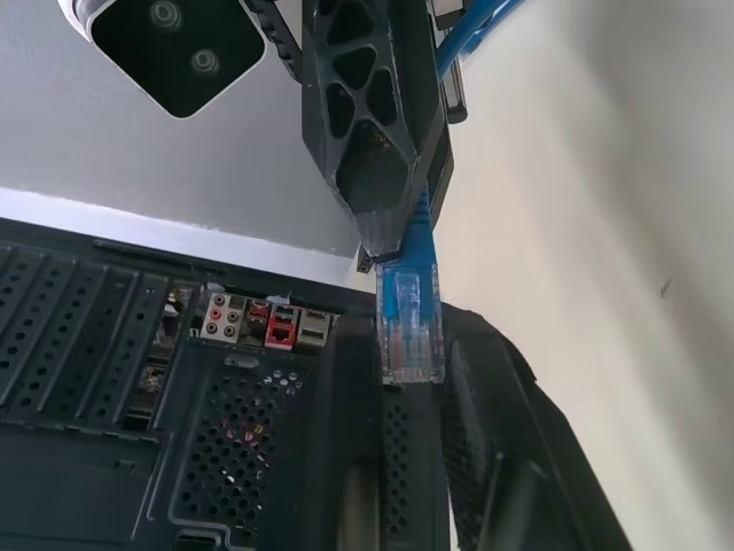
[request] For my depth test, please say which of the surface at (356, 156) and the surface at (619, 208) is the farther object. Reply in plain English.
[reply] Looks like the surface at (619, 208).
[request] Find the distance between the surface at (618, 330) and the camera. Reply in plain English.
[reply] Close to 6.7 inches.
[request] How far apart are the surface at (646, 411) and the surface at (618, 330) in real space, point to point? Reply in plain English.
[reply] That's roughly 1.3 inches.
